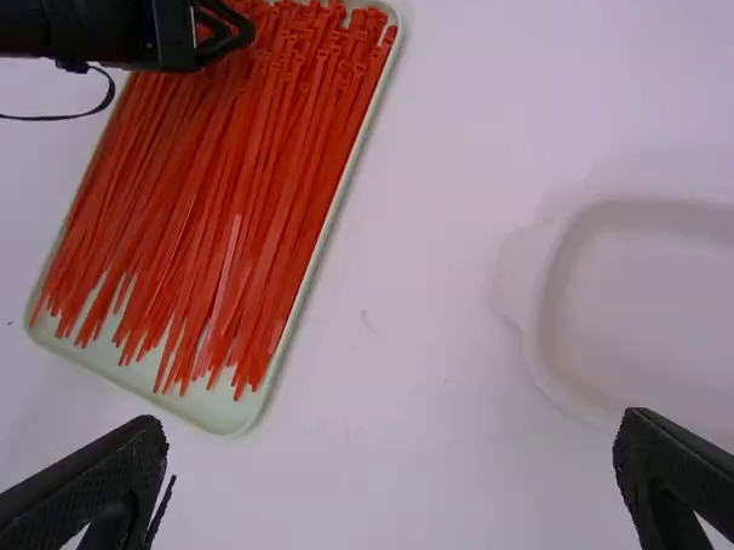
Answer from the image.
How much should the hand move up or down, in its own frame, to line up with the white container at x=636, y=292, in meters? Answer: 0.077 m down
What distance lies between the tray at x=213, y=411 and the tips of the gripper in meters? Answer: 0.315 m
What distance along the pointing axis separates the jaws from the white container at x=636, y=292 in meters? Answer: 0.197 m
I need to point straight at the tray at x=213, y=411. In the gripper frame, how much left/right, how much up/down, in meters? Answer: 0.138 m left, 0.190 m down
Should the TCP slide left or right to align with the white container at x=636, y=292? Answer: right
